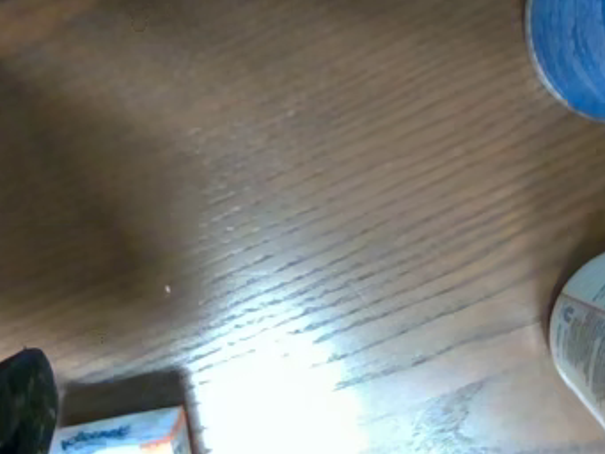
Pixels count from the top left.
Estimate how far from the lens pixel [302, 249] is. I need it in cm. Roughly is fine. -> 22 centimetres, roughly.
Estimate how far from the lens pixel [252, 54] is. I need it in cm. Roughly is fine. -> 20 centimetres, roughly.
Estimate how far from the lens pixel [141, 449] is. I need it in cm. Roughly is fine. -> 21 centimetres, roughly.
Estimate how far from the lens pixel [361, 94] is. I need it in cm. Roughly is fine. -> 20 centimetres, roughly.
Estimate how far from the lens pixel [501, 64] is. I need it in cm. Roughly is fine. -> 20 centimetres, roughly.
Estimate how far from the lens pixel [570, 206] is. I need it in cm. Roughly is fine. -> 21 centimetres, roughly.
